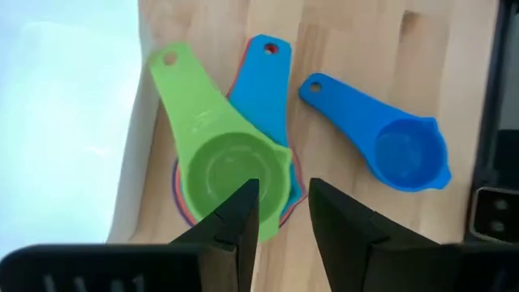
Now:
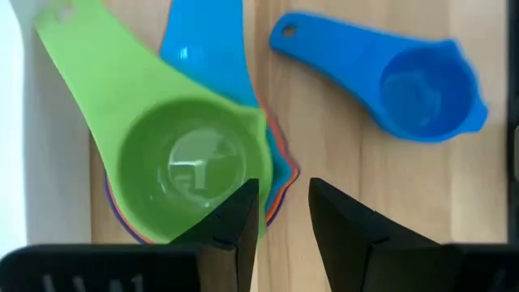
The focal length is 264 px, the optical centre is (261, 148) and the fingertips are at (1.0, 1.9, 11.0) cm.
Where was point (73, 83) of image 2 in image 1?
[167, 110]
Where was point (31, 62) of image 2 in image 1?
[140, 89]
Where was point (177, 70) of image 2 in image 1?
[237, 111]
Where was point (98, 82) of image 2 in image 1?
[183, 111]
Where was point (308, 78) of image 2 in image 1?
[323, 126]
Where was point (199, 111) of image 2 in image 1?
[244, 142]
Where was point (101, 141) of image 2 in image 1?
[182, 153]
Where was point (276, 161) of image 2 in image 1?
[293, 185]
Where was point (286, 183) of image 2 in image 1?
[296, 202]
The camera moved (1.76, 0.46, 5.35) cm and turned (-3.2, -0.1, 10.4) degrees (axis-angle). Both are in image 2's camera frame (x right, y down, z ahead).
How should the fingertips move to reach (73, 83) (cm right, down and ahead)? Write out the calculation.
In image 1: (167, 110)
Lens distortion: small
Corrected for the turn = (167, 110) rotated by (3.2, 0.1, -10.4) degrees = (160, 113)
Disparity in x = 160 - 73 = 87 px
Pixels from centre = 160 - 261 = -101 px
Depth = (focal length · move right - pixels from centre · move ahead) / disparity = (264 · 1.76 - (-101) · 5.35) / 87 = (464.64 - (-540.35)) / 87 = 1004.99 / 87 = 11.6 cm
Right of the camera = (x - centre x) · depth / focal length = (73 - 261) · 11.6 / 264 = -8.3 cm
Down from the camera = (y - centre y) · depth / focal length = (83 - 148) · 11.6 / 264 = -2.9 cm
Offset = (right, down, depth) - fingertips = (-8.3, -2.9, 11.6) - (1.0, 1.9, 11.0) = (-9.3, -4.8, 0.6) cm
Would the fingertips close on that exact spot? no
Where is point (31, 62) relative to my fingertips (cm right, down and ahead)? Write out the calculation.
In image 1: (140, 89)
Lens distortion: small
Corrected for the turn = (140, 89) rotated by (3.2, 0.1, -10.4) degrees = (129, 97)
Disparity in x = 129 - 31 = 98 px
Pixels from centre = 129 - 261 = -132 px
Depth = (focal length · move right - pixels from centre · move ahead) / disparity = (264 · 1.76 - (-132) · 5.35) / 98 = (464.64 - (-706.2)) / 98 = 1170.84 / 98 = 11.9 cm
Right of the camera ≈ -10.6 cm
Down from the camera ≈ -3.9 cm
Offset = (right, down, depth) - fingertips = (-10.6, -3.9, 11.9) - (1.0, 1.9, 11.0) = (-11.6, -5.8, 0.9) cm
Would the fingertips close on that exact spot? no
